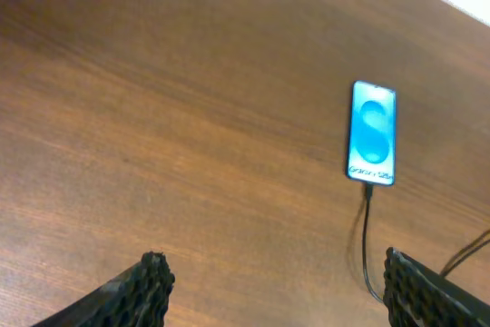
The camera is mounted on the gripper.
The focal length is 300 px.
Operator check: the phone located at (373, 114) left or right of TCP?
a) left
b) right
b) right
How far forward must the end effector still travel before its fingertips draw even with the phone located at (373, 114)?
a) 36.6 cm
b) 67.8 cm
a) 36.6 cm
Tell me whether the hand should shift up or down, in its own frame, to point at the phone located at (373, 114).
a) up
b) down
b) down
